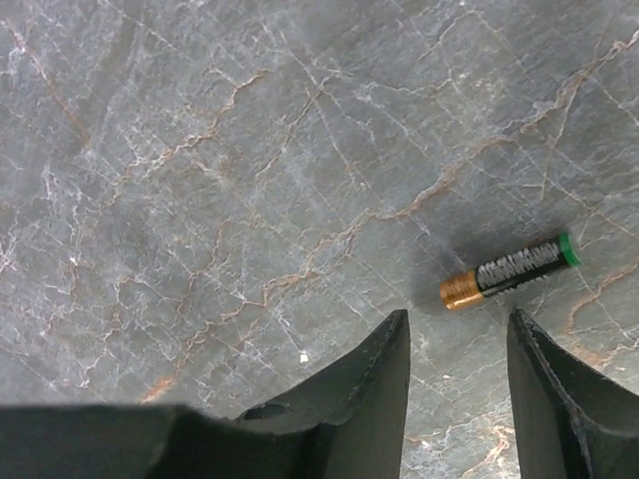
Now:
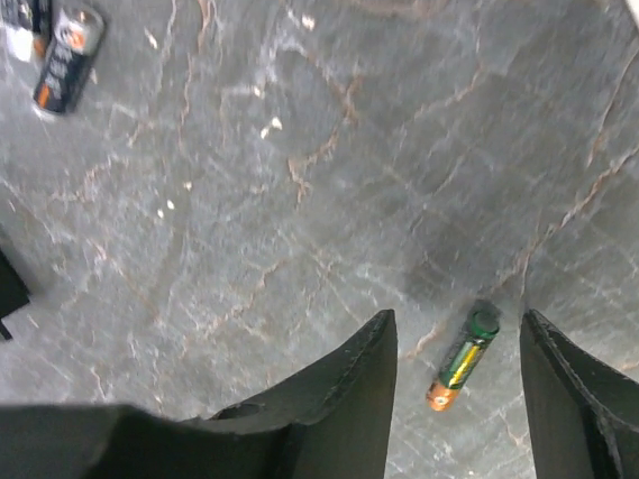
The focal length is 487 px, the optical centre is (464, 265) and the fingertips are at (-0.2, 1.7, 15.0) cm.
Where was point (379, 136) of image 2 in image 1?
out of view
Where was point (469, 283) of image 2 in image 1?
[497, 116]
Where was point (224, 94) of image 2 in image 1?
out of view
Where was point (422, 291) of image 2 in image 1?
[435, 124]
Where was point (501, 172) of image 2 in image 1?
out of view
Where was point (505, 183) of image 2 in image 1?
out of view
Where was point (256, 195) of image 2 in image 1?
out of view
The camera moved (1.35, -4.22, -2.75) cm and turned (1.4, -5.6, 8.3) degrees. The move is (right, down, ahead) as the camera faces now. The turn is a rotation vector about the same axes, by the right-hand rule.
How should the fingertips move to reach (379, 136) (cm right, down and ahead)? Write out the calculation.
In image 1: out of view, so can't triangulate
Estimated depth ≈ 13.6 cm
Right of the camera = (x − centre x) × depth / focal length = (379 − 464) × 13.6 / 487 = -2.4 cm
Down from the camera = (y − centre y) × depth / focal length = (136 − 265) × 13.6 / 487 = -3.6 cm
From the fingertips = (right, down, depth) − fingertips = (-2.4, -3.6, 13.6) − (-0.2, 1.7, 15.0) = (-2.2, -5.3, -1.4) cm
If I closed now, would that point be between the fingertips? no
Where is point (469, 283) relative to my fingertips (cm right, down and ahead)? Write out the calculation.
In image 1: (497, 116)
Lens distortion: small
With the camera's turn undone = (497, 116) rotated by (-1.4, 5.6, -8.3) degrees = (524, 121)
Parallax in y = 121 − 283 = -162 px
Pixels from centre = 121 − 265 = -144 px
Depth = (focal length × move down − pixels from centre × move ahead) / parallax = (487 × (-4.22) − (-144) × (-2.75)) / (-162) = (-2055.14 − 396) / (-162) = -2451.14 / (-162) = 15.1 cm
Right of the camera = (x − centre x) × depth / focal length = (469 − 464) × 15.1 / 487 = 0.2 cm
Down from the camera = (y − centre y) × depth / focal length = (283 − 265) × 15.1 / 487 = 0.6 cm
From the fingertips = (right, down, depth) − fingertips = (0.2, 0.6, 15.1) − (-0.2, 1.7, 15.0) = (0.4, -1.1, 0.1) cm
If I closed now, would that point be between the fingertips? maybe
